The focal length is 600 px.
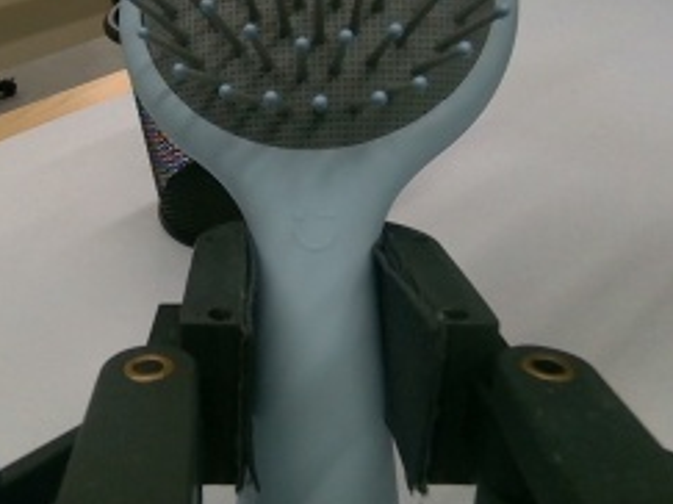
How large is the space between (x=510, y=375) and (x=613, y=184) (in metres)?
0.26

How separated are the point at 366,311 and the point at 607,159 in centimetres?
26.7

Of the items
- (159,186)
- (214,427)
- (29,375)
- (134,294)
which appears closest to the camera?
(214,427)

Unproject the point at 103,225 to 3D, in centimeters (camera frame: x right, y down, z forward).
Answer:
(-11.6, -1.3, 28.6)

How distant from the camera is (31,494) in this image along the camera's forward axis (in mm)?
61

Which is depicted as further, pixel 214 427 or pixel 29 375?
pixel 29 375

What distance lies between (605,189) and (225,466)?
0.27 metres

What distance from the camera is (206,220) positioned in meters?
0.26

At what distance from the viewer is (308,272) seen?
86 mm

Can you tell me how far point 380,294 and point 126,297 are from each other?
0.18 m

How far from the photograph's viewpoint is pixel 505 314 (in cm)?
23.5

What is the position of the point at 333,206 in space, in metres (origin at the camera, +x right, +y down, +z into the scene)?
(-0.001, -0.007, 0.089)

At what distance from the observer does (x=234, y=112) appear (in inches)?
3.56

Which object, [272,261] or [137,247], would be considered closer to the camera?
[272,261]

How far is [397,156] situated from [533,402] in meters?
0.04

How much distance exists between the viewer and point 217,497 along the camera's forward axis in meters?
0.18

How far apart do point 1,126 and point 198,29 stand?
1.343 feet

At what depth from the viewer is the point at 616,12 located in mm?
473

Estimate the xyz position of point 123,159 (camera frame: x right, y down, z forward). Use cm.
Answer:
(-12.5, -5.4, 33.8)

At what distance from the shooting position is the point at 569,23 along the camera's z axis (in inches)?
18.11

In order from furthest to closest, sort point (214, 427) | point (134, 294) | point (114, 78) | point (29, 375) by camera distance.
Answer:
1. point (114, 78)
2. point (134, 294)
3. point (29, 375)
4. point (214, 427)

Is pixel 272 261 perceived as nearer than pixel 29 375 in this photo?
Yes

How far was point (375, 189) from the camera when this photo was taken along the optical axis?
3.56 inches
